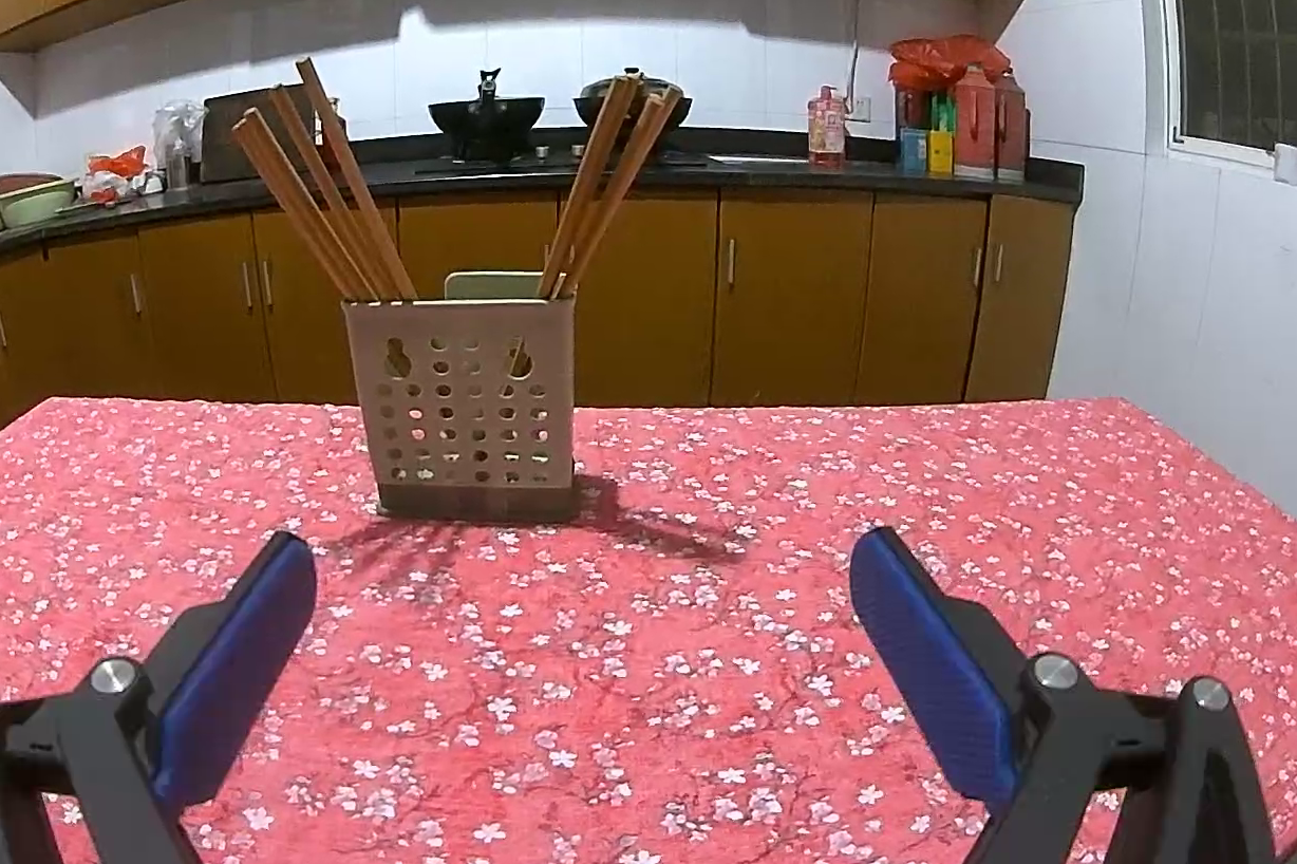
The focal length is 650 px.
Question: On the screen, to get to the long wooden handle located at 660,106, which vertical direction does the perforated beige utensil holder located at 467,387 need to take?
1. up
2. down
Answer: 1

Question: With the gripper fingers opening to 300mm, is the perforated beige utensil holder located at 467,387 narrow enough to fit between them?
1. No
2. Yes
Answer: 2

